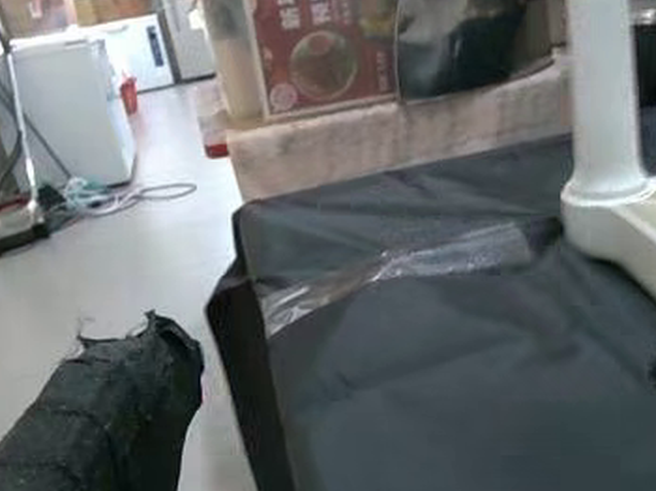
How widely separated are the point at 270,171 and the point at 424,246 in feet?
1.742

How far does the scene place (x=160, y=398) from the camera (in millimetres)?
92

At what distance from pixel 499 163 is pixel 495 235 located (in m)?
0.180

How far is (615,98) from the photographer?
43.5 centimetres

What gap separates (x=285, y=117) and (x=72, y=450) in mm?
985

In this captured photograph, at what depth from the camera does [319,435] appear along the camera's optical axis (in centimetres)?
33.4

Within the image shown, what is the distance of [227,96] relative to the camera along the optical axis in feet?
3.452

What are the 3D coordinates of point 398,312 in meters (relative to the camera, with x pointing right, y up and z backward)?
(0.040, -0.038, -0.430)

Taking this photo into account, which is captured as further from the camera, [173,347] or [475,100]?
[475,100]

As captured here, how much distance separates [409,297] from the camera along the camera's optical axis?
0.445 m

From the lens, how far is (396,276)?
1.567 ft

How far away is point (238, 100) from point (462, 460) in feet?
2.704

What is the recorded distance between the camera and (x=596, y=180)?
45.0 centimetres

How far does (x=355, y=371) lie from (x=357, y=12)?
2.389 feet

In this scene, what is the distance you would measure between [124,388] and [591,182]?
1.357ft

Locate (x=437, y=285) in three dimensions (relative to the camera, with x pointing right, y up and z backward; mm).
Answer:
(66, -24, -451)

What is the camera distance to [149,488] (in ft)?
0.289

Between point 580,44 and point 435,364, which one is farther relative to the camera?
point 580,44

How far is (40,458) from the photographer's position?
0.235 ft

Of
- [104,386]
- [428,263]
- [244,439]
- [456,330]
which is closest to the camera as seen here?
[104,386]

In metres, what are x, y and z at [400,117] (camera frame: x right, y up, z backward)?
(0.099, 0.173, -1.029)

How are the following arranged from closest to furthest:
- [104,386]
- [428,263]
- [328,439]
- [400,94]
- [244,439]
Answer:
[104,386], [328,439], [428,263], [244,439], [400,94]

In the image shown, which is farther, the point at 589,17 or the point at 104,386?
the point at 589,17
